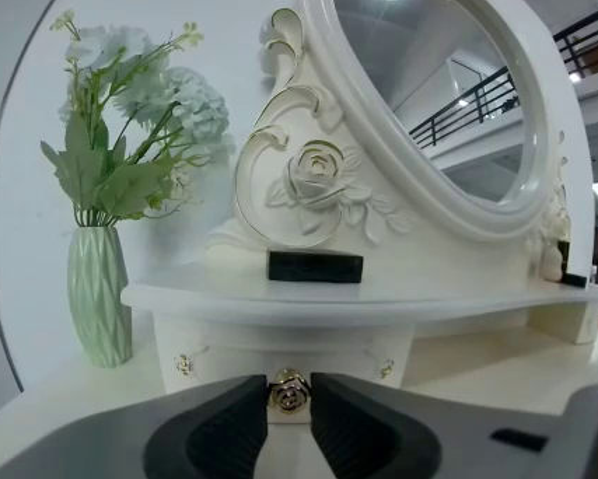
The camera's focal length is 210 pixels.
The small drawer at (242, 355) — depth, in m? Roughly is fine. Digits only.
0.10
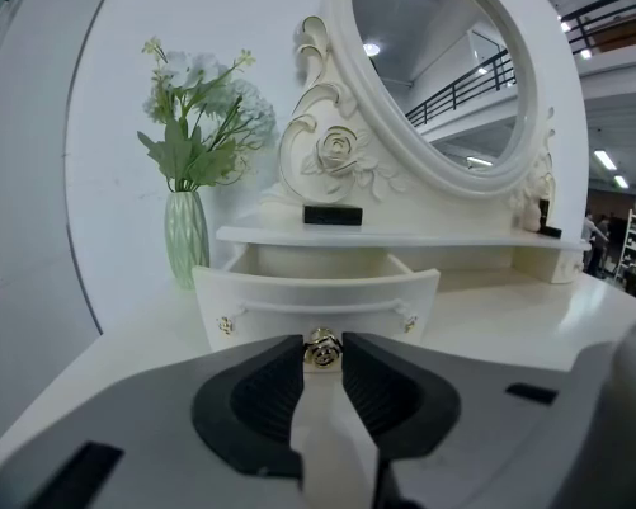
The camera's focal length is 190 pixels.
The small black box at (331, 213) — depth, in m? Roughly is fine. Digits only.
0.20
